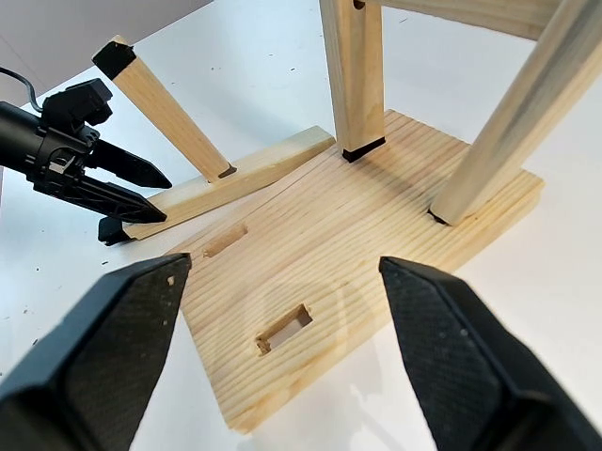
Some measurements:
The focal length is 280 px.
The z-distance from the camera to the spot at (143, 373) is 3 inches.
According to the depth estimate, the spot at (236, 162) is 11 inches from the camera.
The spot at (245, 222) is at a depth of 9 inches.
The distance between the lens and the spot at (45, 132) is 9 inches.
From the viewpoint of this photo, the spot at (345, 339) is 6 inches away.
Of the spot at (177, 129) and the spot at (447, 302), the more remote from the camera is the spot at (177, 129).
